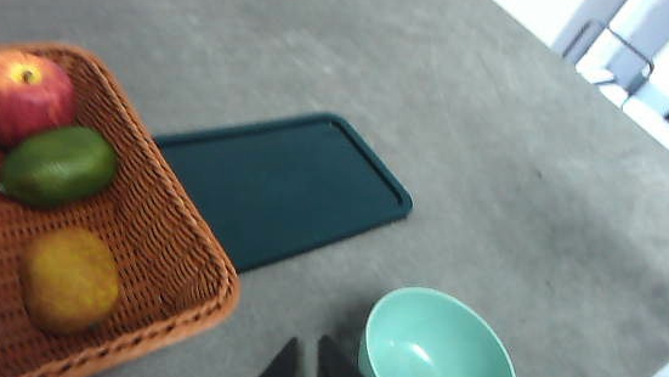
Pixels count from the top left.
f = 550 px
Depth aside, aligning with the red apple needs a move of 20.8 centimeters to the left and 1.6 centimeters up.
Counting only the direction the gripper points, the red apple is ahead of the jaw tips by 30.0 centimeters.
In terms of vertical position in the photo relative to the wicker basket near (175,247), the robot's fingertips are further down.
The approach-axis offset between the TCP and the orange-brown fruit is 19.8 centimeters.
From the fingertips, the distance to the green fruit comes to 33.0 centimeters.
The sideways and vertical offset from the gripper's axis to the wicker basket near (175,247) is 9.9 centimeters to the left and 8.6 centimeters down.
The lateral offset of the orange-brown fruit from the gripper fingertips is 14.8 centimeters to the left.
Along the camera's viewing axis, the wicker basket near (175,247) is 39.7 centimeters out.
